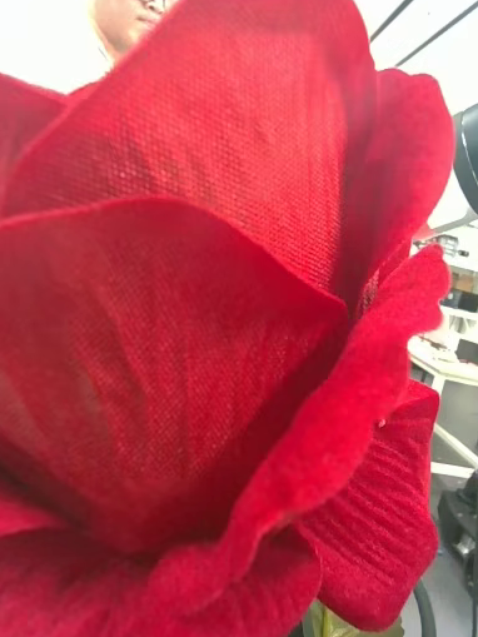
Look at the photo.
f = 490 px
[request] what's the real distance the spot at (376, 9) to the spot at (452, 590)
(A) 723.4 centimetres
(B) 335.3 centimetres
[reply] B
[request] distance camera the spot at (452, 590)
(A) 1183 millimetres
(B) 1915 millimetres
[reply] B
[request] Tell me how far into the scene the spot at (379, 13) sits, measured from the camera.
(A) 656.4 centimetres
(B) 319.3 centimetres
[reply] B
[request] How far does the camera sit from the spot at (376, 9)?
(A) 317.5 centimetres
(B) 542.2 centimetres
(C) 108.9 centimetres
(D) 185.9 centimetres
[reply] A
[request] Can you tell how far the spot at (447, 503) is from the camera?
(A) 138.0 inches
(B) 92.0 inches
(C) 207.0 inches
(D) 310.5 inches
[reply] B
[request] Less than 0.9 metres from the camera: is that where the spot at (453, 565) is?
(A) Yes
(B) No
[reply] B
